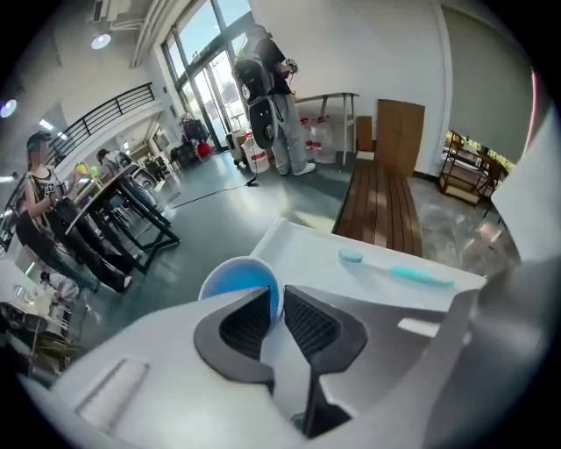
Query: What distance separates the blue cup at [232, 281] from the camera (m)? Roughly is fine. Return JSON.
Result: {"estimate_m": 0.12}
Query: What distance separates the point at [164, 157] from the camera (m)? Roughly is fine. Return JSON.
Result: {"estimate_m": 3.50}
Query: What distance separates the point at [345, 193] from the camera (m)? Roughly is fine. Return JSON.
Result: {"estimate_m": 1.01}
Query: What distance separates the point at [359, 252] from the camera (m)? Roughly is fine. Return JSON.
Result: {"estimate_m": 0.16}
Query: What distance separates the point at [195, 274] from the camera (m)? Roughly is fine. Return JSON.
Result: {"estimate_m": 0.79}
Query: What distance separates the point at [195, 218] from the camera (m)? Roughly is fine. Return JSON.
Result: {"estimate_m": 1.27}
